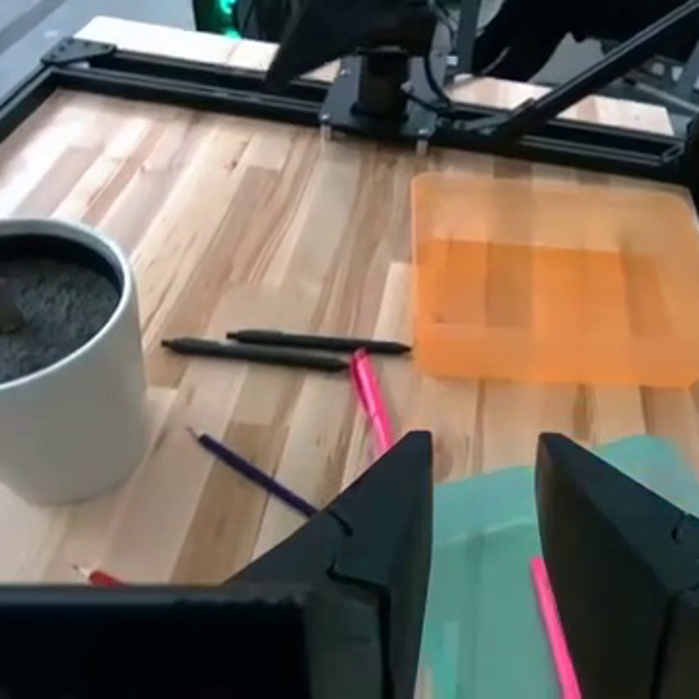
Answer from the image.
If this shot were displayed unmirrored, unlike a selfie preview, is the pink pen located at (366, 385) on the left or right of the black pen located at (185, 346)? right
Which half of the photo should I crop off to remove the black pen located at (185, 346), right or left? left
